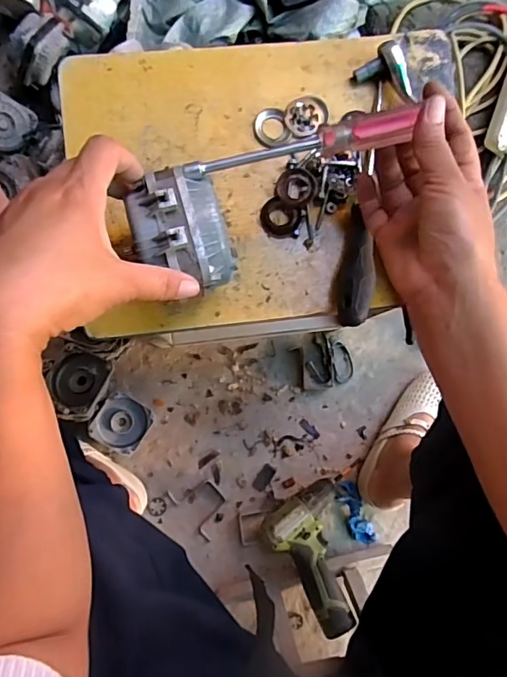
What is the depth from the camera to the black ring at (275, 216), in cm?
42.2
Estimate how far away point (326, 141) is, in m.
0.333
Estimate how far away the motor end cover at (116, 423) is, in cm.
81.9
